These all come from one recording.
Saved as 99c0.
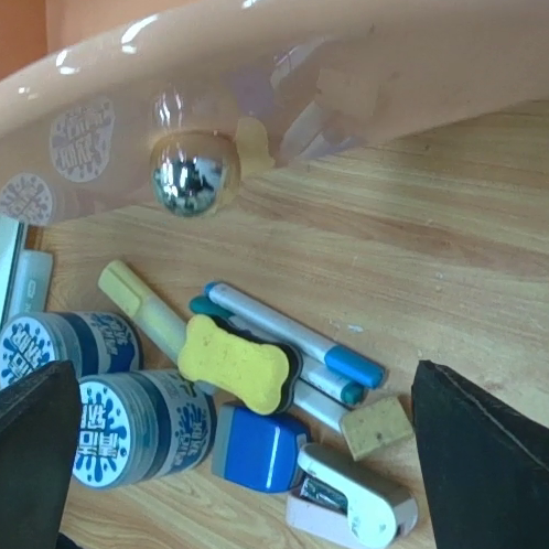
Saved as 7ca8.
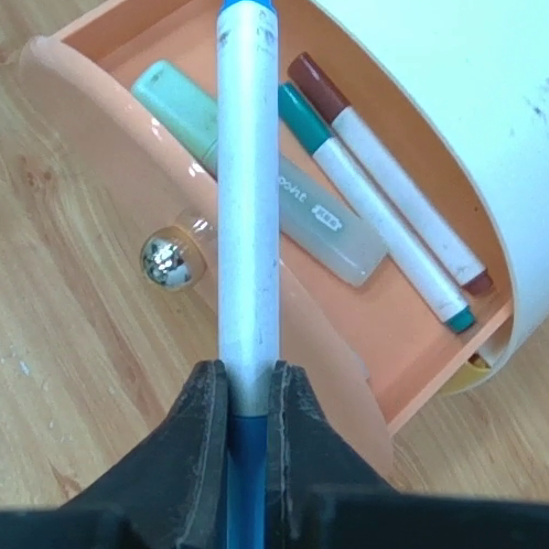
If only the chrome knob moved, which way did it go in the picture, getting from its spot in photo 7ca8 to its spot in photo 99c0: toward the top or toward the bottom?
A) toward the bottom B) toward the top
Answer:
B)
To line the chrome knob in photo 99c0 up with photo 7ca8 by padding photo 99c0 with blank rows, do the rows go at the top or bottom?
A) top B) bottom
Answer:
A)
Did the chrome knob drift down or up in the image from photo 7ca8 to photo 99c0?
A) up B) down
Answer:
A)
